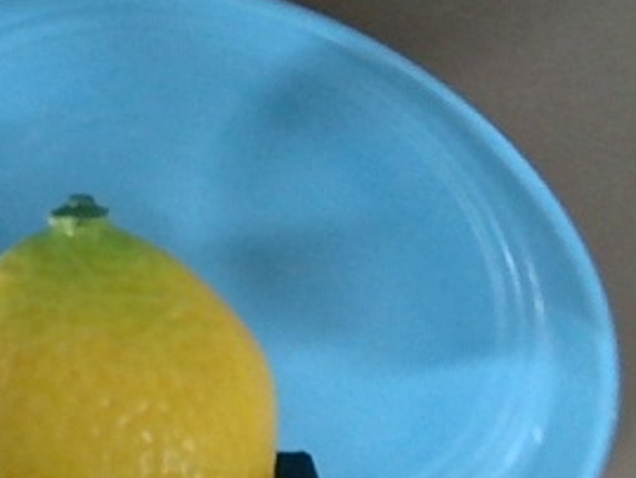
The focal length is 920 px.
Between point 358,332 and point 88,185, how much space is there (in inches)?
2.96

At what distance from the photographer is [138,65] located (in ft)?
0.648

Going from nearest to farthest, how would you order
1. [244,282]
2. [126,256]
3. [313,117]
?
[126,256] < [313,117] < [244,282]

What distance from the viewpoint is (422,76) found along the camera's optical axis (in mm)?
178

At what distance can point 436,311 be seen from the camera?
0.732 feet

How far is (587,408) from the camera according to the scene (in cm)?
21.3

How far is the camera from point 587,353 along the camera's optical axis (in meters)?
0.208

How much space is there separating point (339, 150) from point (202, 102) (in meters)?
0.032

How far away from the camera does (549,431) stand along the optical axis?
226 mm

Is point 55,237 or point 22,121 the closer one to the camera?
point 55,237

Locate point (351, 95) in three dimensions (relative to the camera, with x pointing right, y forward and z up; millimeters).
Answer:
(7, 192, 30)

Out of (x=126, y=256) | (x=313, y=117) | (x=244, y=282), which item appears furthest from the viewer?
(x=244, y=282)

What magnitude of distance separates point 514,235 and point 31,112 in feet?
0.369

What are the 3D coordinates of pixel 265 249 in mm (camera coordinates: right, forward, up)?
(-13, 222, -2)

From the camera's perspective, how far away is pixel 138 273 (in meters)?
0.153

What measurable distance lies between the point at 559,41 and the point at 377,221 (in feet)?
0.177

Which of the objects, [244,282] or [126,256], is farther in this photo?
[244,282]

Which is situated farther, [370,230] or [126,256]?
[370,230]

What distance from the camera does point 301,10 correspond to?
177mm

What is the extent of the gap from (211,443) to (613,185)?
11.4 centimetres

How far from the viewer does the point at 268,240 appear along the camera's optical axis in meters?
0.220

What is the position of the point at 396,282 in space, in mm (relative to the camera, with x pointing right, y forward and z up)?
(17, 221, -10)

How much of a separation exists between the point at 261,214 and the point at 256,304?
2.7cm
